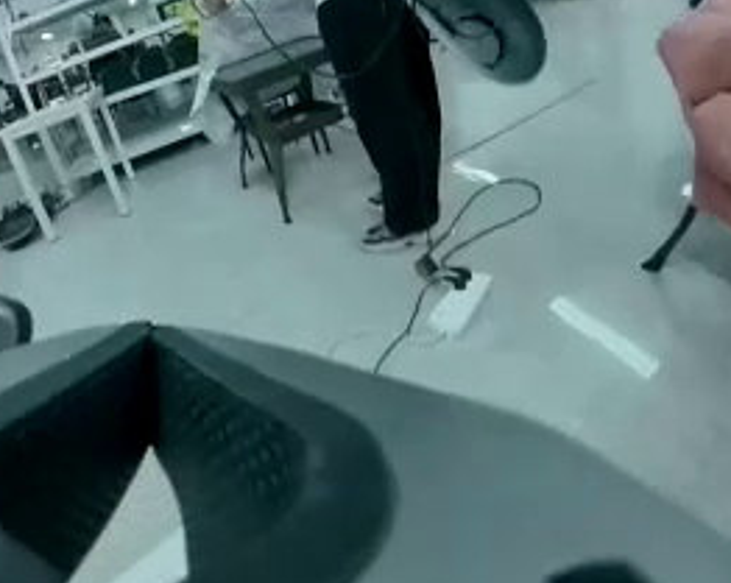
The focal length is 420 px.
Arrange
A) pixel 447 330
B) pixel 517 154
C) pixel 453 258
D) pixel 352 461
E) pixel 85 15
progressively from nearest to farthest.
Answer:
pixel 352 461 → pixel 447 330 → pixel 453 258 → pixel 517 154 → pixel 85 15

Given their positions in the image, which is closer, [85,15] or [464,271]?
[464,271]

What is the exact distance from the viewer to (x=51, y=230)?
6.821 feet

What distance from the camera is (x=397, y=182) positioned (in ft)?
4.49

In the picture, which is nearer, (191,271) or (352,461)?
(352,461)

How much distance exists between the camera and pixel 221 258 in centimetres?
167.4

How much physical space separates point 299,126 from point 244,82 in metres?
0.37

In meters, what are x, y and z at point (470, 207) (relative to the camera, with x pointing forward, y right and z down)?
(1.615, 0.379, -0.278)

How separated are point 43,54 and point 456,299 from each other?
3168mm

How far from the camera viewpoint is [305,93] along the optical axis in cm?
187.7

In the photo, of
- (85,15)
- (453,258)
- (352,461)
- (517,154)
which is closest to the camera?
(352,461)

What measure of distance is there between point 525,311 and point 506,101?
4.938 feet

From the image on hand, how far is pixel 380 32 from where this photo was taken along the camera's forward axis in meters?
1.03

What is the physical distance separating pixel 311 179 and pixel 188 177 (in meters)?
0.96

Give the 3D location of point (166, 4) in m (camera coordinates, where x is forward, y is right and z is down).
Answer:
(2.348, -1.308, -2.056)

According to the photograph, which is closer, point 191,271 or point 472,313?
point 472,313

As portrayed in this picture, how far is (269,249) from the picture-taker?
1.66m

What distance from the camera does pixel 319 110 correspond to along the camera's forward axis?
1806mm

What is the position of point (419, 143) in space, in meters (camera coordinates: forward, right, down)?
(1.288, 0.180, -0.421)

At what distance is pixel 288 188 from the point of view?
6.773 feet

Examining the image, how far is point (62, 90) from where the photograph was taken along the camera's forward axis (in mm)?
2183

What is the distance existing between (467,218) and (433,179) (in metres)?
0.23

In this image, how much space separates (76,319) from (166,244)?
0.56 meters
